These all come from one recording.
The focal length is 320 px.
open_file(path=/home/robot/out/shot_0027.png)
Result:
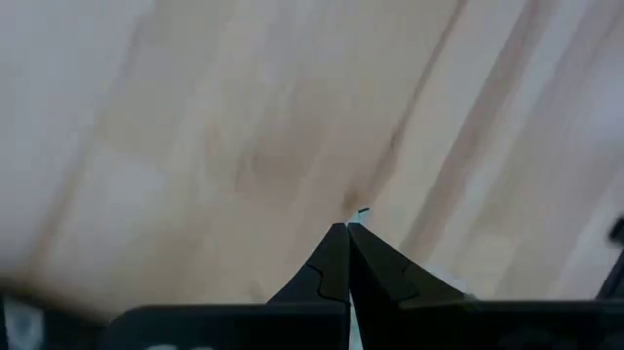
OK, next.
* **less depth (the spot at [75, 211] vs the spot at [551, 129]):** the spot at [75, 211]
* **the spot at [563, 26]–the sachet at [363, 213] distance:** 21.4 centimeters
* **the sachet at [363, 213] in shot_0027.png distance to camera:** 23.8 centimeters
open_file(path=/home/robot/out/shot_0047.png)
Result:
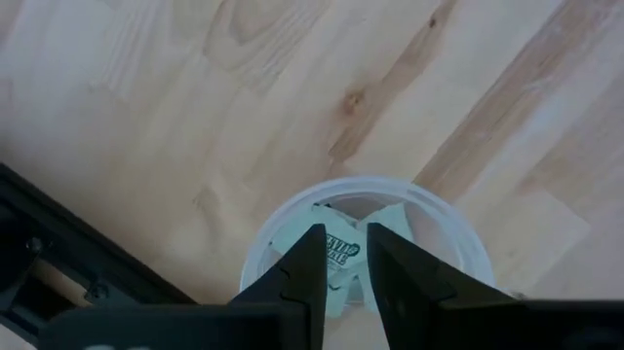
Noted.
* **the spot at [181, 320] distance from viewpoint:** 3.5 centimeters
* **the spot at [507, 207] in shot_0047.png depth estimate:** 17.2 centimeters
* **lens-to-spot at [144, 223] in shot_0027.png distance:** 21.9 centimeters
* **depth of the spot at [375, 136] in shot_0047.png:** 17.0 centimeters
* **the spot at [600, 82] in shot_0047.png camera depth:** 15.7 centimeters
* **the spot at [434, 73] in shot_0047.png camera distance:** 16.2 centimeters
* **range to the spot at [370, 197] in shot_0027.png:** 23.8 centimeters
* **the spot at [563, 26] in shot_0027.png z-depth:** 24.3 centimeters
